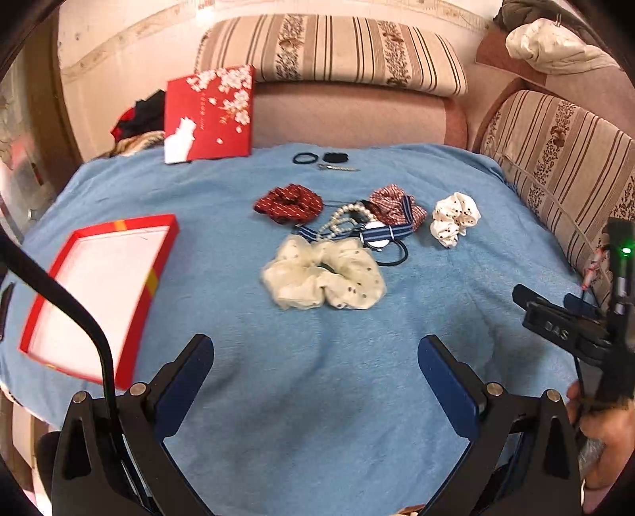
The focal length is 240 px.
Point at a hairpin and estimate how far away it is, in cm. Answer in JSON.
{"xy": [339, 168], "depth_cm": 47.0}
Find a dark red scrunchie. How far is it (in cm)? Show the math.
Pixel: (288, 202)
Edge pixels: (254, 204), (322, 203)
Size in the image = √((322 - 254)² + (204 - 203)²) = 68 px
True size ≈ 9.5 cm
Distance = focal length · true size / size in the image = 240 · 9.5 / 68 = 33.5 cm
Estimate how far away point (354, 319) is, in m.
0.251
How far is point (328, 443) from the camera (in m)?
0.166
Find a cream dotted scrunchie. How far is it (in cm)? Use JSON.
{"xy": [324, 277], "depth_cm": 24.5}
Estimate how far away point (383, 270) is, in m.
0.299
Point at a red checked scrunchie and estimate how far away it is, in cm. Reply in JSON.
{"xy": [391, 204], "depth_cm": 34.7}
